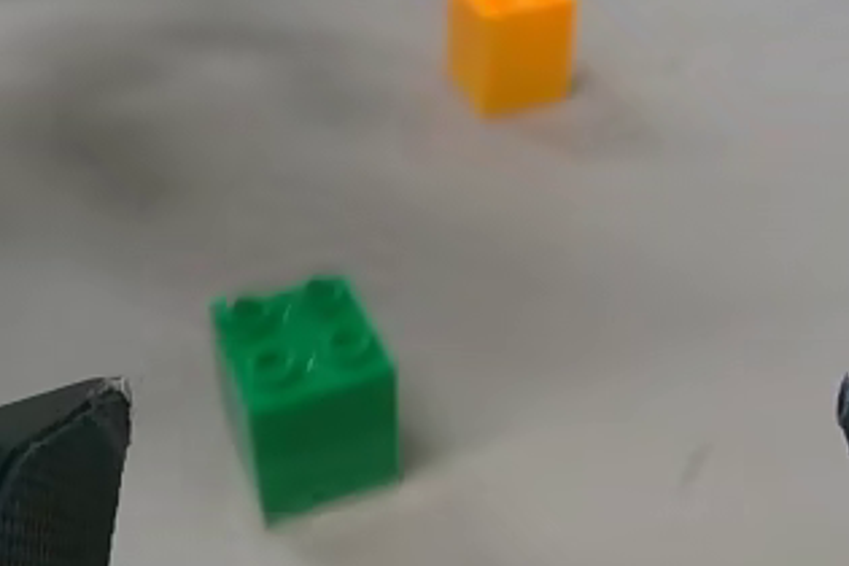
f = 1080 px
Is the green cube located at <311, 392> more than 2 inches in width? no
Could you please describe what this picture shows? A green toy block with round studs and an orange block sit on a plain grey surface, with dark gripper fingertips visible at the left and right edges.
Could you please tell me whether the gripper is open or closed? The gripper appears to be open.
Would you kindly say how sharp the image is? Rather blurry and soft.
